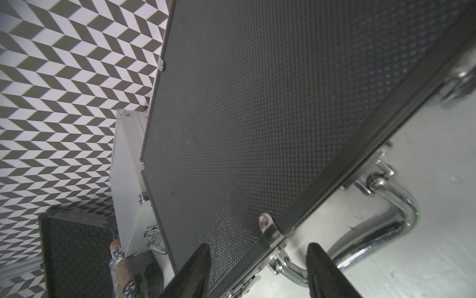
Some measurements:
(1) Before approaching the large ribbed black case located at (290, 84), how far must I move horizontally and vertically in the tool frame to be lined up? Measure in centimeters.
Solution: 2.5 centimeters right and 7.8 centimeters up
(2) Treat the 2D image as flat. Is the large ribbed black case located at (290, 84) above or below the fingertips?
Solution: above
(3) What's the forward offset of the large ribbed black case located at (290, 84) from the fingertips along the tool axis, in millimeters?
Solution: ~31 millimeters
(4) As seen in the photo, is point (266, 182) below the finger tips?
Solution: no
